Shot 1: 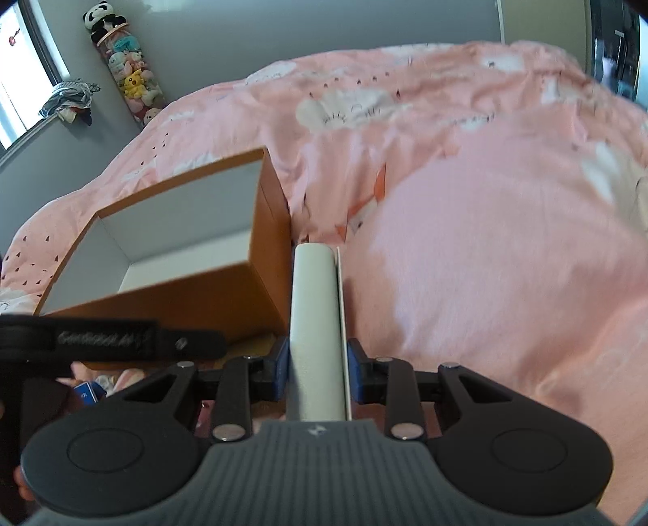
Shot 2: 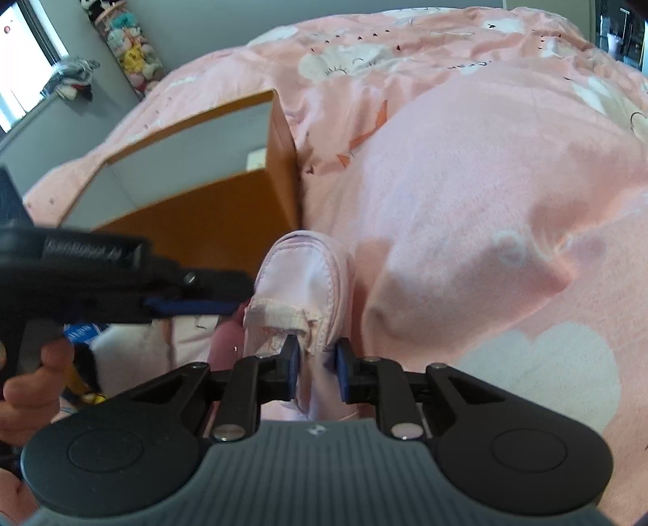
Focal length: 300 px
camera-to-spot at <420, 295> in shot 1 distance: 6.2 in.
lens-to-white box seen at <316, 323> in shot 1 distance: 5.3 in.
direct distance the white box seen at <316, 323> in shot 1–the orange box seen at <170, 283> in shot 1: 5.2 in.
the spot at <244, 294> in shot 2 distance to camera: 7.0 in.
